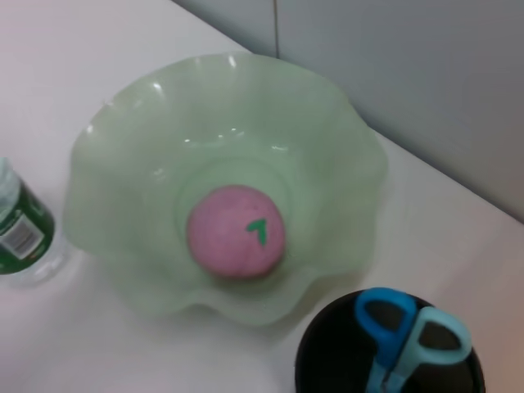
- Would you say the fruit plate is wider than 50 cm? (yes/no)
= no
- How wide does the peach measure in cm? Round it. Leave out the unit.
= 6
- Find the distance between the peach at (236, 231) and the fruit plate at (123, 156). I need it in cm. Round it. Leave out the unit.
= 12
